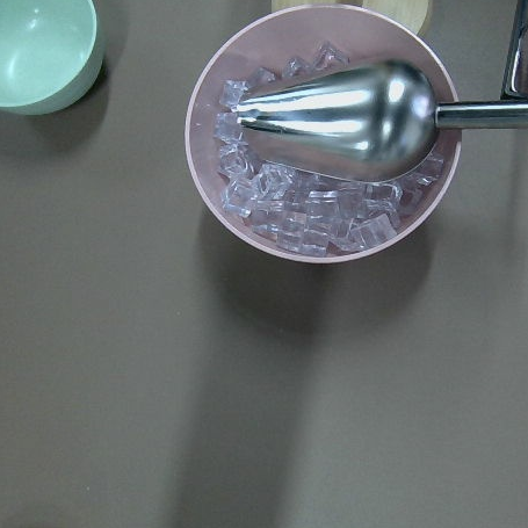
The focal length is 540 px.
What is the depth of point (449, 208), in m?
0.466
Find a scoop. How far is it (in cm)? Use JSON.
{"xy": [363, 121], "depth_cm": 36.7}
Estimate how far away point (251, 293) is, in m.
0.458
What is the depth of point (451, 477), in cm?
42.4
